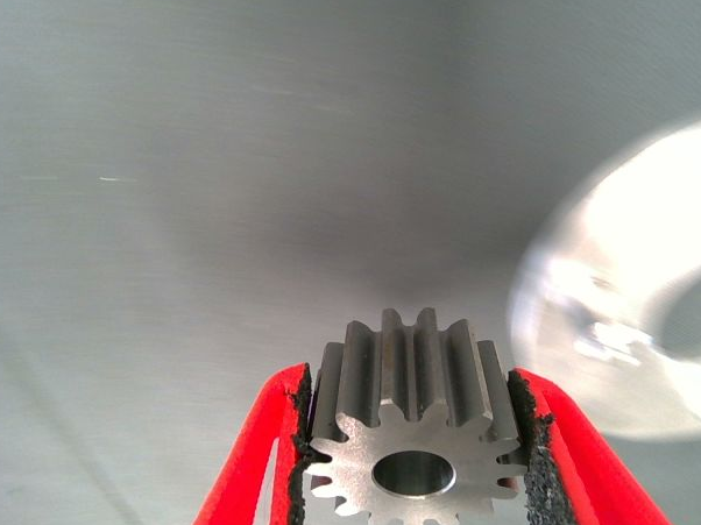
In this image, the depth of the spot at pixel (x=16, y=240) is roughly 0.139m.
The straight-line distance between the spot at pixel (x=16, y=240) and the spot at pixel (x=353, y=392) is 0.121m.
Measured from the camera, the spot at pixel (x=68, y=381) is 0.172m away.
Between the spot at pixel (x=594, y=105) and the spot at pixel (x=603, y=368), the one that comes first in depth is the spot at pixel (x=594, y=105).
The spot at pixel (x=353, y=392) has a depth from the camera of 0.080m.
